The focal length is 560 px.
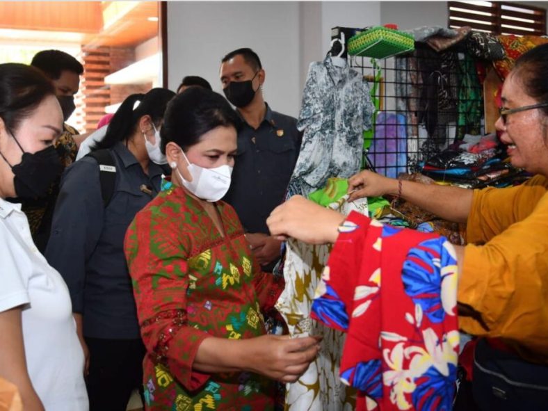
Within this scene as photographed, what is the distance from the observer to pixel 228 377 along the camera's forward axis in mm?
1722

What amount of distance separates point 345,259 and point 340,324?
0.54 ft

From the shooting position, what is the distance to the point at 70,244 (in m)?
2.14

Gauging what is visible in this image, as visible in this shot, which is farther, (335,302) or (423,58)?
(423,58)

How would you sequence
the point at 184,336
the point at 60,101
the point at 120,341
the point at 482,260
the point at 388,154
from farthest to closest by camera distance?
the point at 60,101 → the point at 388,154 → the point at 120,341 → the point at 184,336 → the point at 482,260

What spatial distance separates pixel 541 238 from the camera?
1.24 metres

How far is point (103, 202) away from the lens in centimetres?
225

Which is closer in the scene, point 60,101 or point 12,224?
point 12,224

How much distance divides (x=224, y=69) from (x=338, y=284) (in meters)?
2.55

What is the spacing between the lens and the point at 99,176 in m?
2.27

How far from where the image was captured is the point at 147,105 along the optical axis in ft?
8.12

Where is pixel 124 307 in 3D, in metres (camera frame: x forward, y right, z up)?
(2.27, -0.60, -0.41)

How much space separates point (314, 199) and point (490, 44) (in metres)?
1.25

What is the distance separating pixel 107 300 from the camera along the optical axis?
2268 millimetres

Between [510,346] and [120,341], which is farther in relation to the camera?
[120,341]

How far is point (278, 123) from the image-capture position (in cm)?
345

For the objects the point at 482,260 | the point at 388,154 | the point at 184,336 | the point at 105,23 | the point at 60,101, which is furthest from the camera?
the point at 105,23

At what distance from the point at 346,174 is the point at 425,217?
38 centimetres

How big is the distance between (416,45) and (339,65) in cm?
49

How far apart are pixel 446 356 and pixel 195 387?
0.68 meters

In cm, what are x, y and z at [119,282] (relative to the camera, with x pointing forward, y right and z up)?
(227, -63, -31)

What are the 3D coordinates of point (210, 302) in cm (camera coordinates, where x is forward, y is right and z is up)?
(171, -19, -30)

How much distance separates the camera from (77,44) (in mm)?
5409
